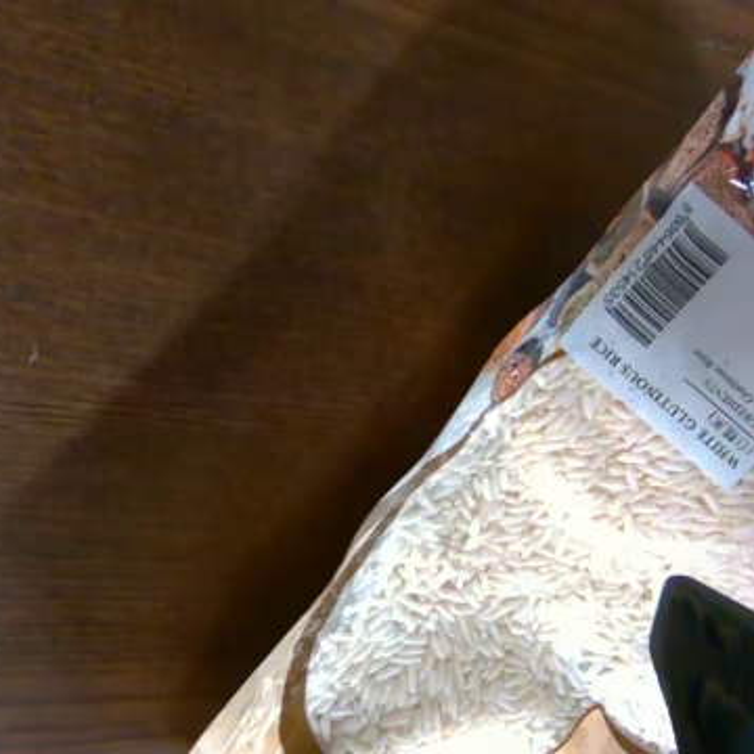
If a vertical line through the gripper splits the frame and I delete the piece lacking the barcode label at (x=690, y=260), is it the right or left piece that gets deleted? left
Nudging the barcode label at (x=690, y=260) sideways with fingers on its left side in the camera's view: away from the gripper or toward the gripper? away from the gripper
